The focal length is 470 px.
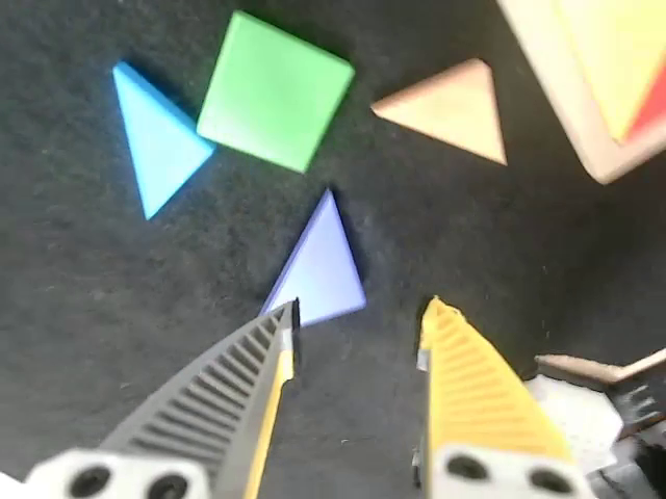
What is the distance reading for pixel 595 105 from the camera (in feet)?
0.51

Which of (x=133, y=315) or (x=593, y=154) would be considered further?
(x=133, y=315)

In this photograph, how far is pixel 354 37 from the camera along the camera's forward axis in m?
0.14

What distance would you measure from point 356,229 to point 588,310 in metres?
0.12

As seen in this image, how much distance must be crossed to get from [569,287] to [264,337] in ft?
0.51

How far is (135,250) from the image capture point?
0.566 feet

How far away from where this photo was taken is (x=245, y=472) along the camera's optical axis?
0.08 metres

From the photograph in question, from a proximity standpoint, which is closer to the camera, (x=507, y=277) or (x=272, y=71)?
(x=272, y=71)

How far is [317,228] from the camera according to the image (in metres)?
0.16

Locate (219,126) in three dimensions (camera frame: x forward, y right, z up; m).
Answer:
(0.138, -0.030, 0.034)

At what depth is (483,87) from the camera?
0.14 meters

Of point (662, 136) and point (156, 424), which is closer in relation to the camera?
point (156, 424)

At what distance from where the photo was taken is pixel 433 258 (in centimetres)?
18.9

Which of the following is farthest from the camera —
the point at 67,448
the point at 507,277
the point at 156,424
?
the point at 67,448

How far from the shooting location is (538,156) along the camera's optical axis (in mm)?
167

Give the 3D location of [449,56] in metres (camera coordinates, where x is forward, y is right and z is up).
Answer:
(0.144, 0.038, 0.057)

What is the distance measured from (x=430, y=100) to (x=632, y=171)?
8.7 cm

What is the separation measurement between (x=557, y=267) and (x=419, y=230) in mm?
66

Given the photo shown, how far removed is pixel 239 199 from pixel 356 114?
0.161 feet

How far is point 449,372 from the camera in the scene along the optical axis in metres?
0.10

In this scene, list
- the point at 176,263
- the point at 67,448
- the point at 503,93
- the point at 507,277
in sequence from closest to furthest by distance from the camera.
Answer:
the point at 503,93
the point at 176,263
the point at 507,277
the point at 67,448

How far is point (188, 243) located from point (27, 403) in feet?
0.38

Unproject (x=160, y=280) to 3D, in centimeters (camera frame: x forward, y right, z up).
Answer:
(18.1, -6.2, -1.4)
